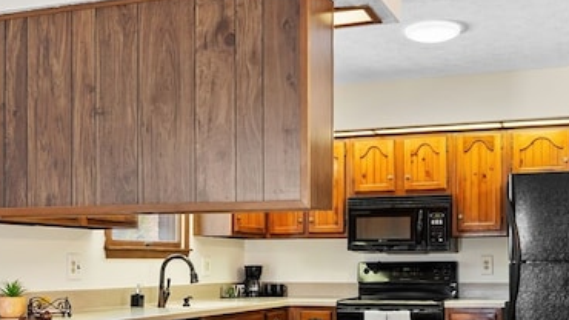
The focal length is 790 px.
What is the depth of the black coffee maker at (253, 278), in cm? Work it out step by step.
Opposite edges: (253, 264), (252, 296)
Physical size ≈ 25.2 cm
Size in pixels = √((253 - 252)² + (296 - 264)²) = 32 px
Distance from the camera = focal length · physical size / size in pixels = 790 · 25.2 / 32 = 622.1 cm
